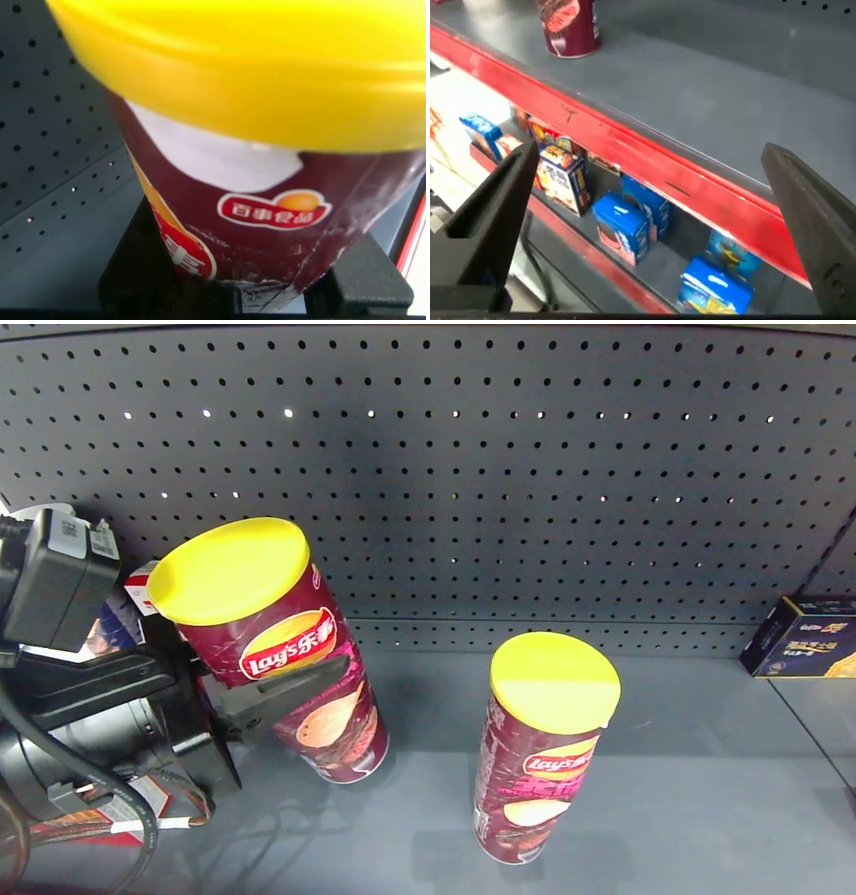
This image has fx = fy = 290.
Find the depth of the spot at pixel (739, 298). Answer in a sentence. -> Along the camera's viewing axis, the spot at pixel (739, 298) is 419 millimeters out.
farther from camera: the spot at pixel (712, 118) than the spot at pixel (575, 163)? Reply YES or NO. -> NO
how far between the spot at pixel (568, 225) and the spot at pixel (632, 204)
Answer in a sentence. -> distance from the spot at pixel (568, 225) to the spot at pixel (632, 204) is roughly 189 millimeters
Tell me whether the spot at pixel (850, 220) is closer to the camera than the spot at pixel (639, 92). Reply YES or NO. -> YES
How far is the spot at pixel (632, 204) from me, looking through this camera? Answer in a sentence. -> The spot at pixel (632, 204) lies at roughly 532 millimeters from the camera.
Quick check: how far is the spot at pixel (575, 163) from the spot at pixel (712, 118)? Answer in a sentence. -> Measured in 3D, the distance from the spot at pixel (575, 163) to the spot at pixel (712, 118) is 361 millimeters.
How far away from the viewer does the spot at pixel (568, 225) sit? Answer in a sentence. -> The camera's distance to the spot at pixel (568, 225) comes out to 635 millimeters.
How much is the distance from the spot at pixel (639, 92) to the spot at pixel (850, 220)? Answer in a sentence. -> Taking depth into account, the spot at pixel (639, 92) and the spot at pixel (850, 220) are 227 millimeters apart.
